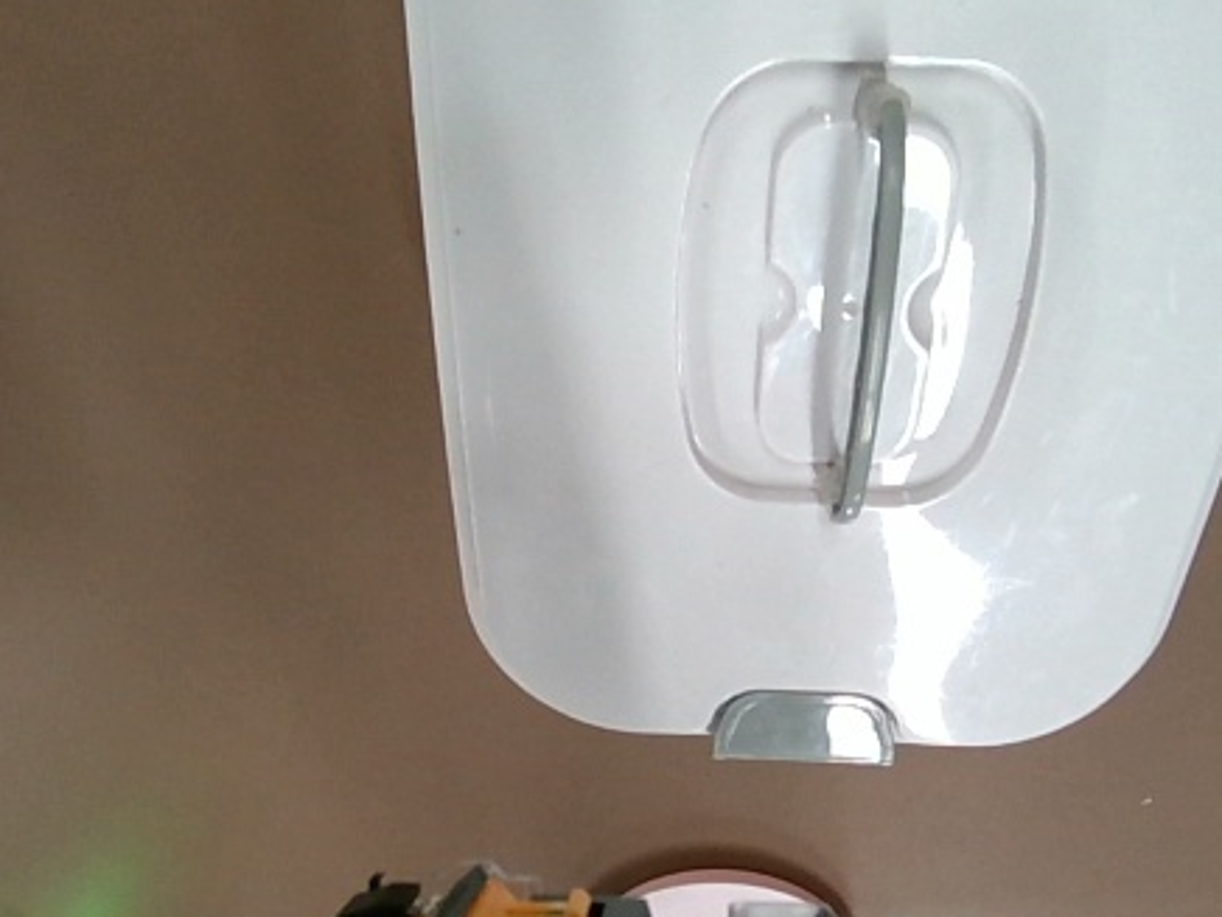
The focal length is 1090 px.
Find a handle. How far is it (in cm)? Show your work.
Location: (881, 102)
Opposite edges: (858, 515), (885, 81)
Span in the image = sqrt((885 - 858)**2 + (515 - 81)**2) = 435 px
Physical span ~ 11.7 cm
Distance = focal length * physical span / span in the image = 1090 * 11.7 / 435 = 29.3 cm
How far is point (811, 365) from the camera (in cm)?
31.3
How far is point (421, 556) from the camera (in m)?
0.532
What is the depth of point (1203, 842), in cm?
62.3
